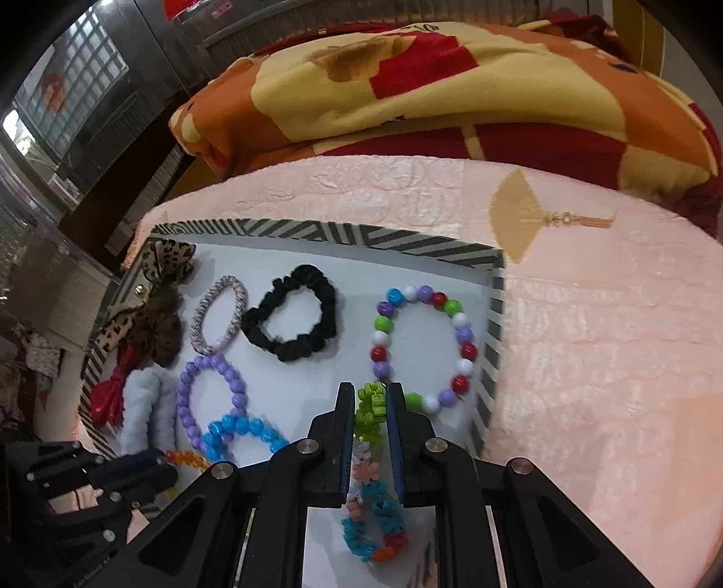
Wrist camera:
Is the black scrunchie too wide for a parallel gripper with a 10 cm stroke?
no
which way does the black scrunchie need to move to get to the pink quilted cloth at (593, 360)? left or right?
right
